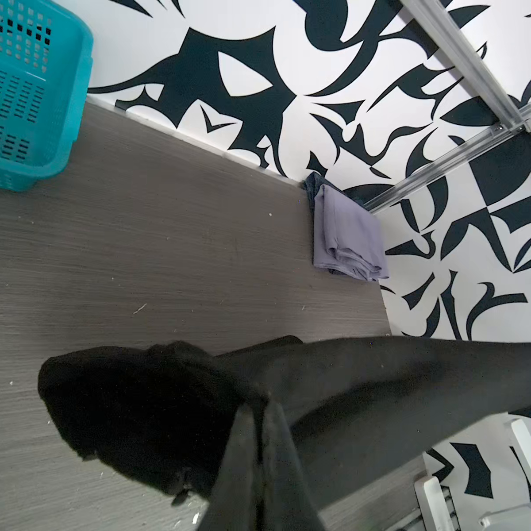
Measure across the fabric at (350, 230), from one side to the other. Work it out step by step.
True size ≈ 19.4 cm
Opposite edges: (350, 275), (351, 199)
Size in the image = √((351 - 350)² + (275 - 199)²) = 76 px
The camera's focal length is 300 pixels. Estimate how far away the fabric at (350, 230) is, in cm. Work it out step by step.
Depth = focal length · true size / size in the image = 300 · 19.4 / 76 = 76.6 cm
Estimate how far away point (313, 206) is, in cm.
77.9
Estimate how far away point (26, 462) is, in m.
0.318
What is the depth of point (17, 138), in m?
0.417
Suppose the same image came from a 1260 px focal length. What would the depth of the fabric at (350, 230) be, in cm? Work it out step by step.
Depth = focal length · true size / size in the image = 1260 · 19.4 / 76 = 321.6 cm
